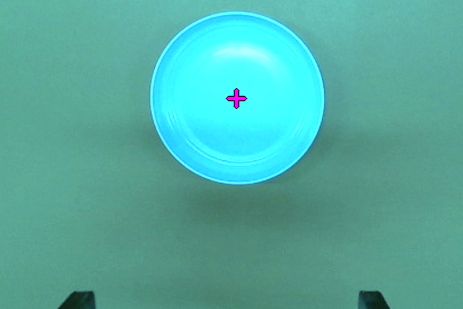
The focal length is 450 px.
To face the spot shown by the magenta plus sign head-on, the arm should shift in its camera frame up.
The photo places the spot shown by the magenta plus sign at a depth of 52.5 cm.
